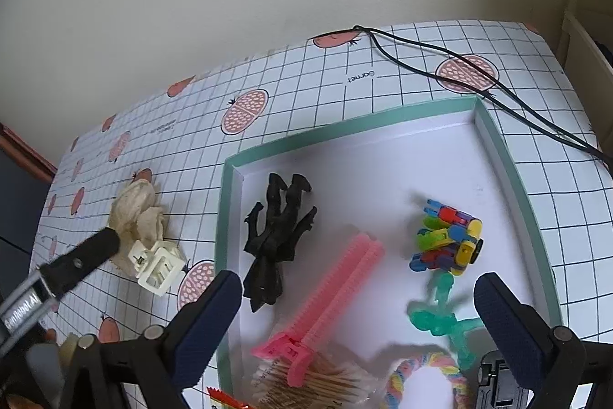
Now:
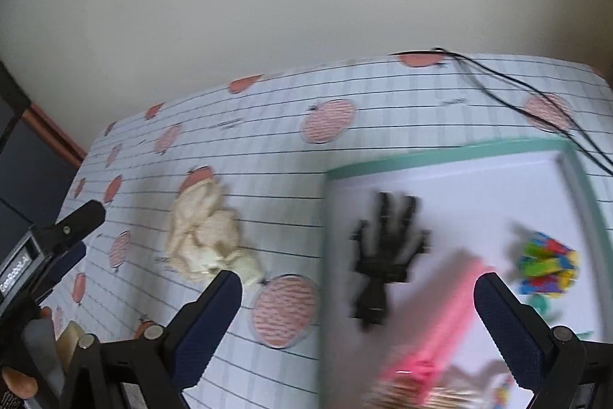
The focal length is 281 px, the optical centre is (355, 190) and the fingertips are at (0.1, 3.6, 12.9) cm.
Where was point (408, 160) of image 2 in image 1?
[302, 138]
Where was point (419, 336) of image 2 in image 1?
[298, 315]
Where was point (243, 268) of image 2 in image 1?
[167, 258]
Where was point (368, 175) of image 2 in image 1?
[266, 159]
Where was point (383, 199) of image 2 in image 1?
[270, 180]
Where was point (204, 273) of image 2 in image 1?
[136, 265]
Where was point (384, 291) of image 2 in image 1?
[274, 270]
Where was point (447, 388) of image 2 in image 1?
[333, 370]
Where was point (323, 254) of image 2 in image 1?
[218, 238]
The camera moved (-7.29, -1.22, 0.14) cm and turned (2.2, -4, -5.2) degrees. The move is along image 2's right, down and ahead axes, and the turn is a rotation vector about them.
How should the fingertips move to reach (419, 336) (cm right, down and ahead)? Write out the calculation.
Match in image 1: (298, 315)
Lens distortion: too large to triangulate
Depth ≈ 18.3 cm
Right of the camera ≈ 4.7 cm
Down from the camera ≈ 10.7 cm
From the fingertips = (right, down, depth) - fingertips = (4.7, 10.7, 18.3) - (0.1, 3.6, 12.9) = (4.6, 7.1, 5.4) cm
Between the fingers? no
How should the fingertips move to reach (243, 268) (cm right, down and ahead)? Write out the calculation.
Match in image 1: (167, 258)
Lens distortion: too large to triangulate
Depth ≈ 22.8 cm
Right of the camera ≈ -10.0 cm
Down from the camera ≈ 6.9 cm
From the fingertips = (right, down, depth) - fingertips = (-10.0, 6.9, 22.8) - (0.1, 3.6, 12.9) = (-10.1, 3.3, 9.9) cm
Between the fingers? no
